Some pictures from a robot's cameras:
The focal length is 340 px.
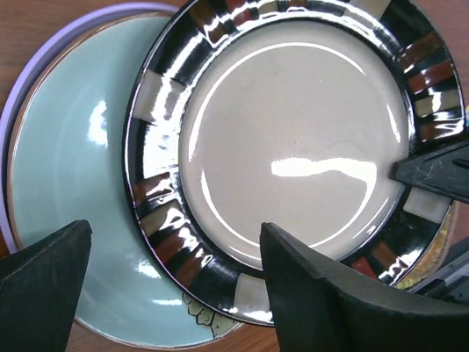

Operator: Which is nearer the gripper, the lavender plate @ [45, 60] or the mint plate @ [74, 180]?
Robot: mint plate
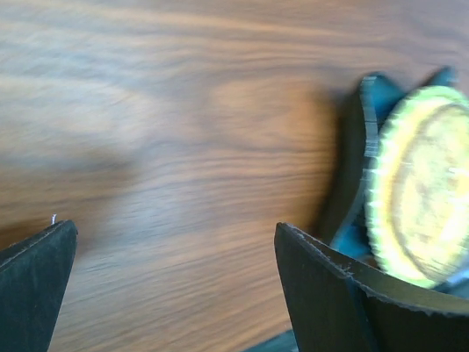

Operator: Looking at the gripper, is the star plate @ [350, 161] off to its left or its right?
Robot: right
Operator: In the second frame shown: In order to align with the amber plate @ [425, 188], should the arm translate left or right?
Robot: right
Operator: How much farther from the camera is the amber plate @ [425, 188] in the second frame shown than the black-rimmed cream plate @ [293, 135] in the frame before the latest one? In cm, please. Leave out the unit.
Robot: 9.9
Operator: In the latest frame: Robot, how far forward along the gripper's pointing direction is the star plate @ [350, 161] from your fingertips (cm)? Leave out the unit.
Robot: 10.5
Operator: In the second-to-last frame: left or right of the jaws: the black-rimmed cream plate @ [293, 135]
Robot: right
